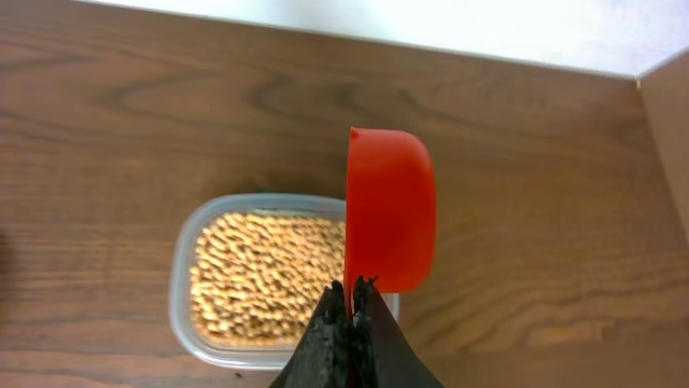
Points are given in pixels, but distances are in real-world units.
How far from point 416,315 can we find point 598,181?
0.322m

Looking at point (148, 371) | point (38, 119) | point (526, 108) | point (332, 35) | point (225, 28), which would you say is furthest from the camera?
point (526, 108)

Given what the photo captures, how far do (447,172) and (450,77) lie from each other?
0.433 feet

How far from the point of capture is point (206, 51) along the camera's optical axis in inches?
14.29

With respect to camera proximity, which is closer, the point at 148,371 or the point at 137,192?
the point at 148,371

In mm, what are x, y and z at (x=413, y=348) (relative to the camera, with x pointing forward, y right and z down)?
(333, 70, 150)

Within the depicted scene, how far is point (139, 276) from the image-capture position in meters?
0.290

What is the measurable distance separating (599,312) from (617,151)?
0.759 ft

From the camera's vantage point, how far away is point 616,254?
0.433 metres

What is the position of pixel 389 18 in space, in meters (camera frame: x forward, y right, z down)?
(0.391, 0.054, -0.195)

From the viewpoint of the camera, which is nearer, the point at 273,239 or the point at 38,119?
the point at 273,239

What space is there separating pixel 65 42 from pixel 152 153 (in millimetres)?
138

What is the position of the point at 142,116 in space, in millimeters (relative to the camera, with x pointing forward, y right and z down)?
(327, -187, -71)

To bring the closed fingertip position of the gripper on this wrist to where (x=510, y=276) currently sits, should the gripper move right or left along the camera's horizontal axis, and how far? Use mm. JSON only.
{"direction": "right", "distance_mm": 188}

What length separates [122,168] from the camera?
0.310 meters

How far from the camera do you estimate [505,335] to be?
0.361m

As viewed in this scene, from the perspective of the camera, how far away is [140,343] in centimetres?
27.7

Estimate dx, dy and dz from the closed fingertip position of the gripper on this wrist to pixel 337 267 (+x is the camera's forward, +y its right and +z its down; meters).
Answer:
(0.192, -0.003, 0.027)

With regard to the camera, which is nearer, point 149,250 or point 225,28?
point 149,250

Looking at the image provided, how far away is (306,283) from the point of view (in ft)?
0.920

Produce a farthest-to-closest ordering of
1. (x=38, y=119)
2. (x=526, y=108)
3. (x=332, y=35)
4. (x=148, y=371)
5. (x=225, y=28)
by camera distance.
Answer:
(x=526, y=108) > (x=332, y=35) > (x=225, y=28) > (x=38, y=119) > (x=148, y=371)

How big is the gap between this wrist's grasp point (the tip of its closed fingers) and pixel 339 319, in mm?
18

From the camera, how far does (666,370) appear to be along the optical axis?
0.401 meters

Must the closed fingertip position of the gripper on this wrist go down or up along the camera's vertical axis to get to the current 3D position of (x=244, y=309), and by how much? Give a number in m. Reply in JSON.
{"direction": "down", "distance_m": 0.052}

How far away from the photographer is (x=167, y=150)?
32.5 centimetres

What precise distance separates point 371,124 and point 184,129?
0.193 metres

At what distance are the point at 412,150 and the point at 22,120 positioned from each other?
355mm
